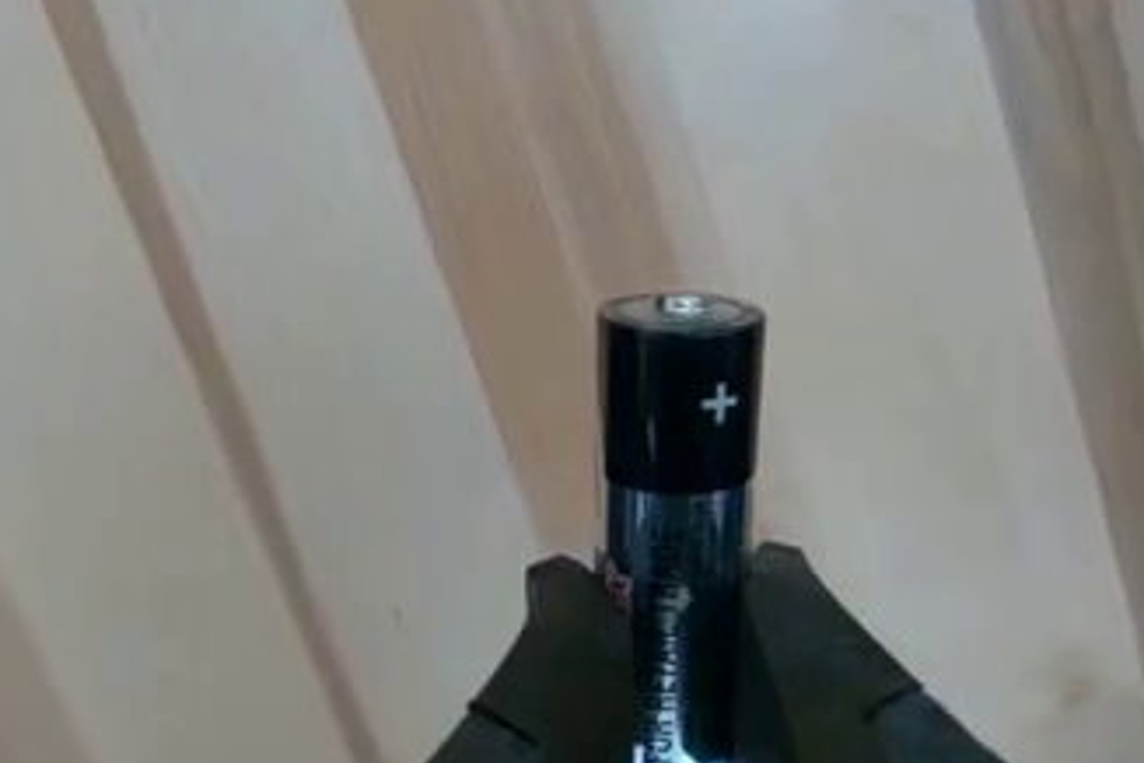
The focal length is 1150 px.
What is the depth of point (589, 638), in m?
0.09
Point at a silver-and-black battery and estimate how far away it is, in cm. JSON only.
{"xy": [683, 337], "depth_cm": 8.9}
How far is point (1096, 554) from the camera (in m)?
0.19
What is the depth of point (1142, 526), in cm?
18.7
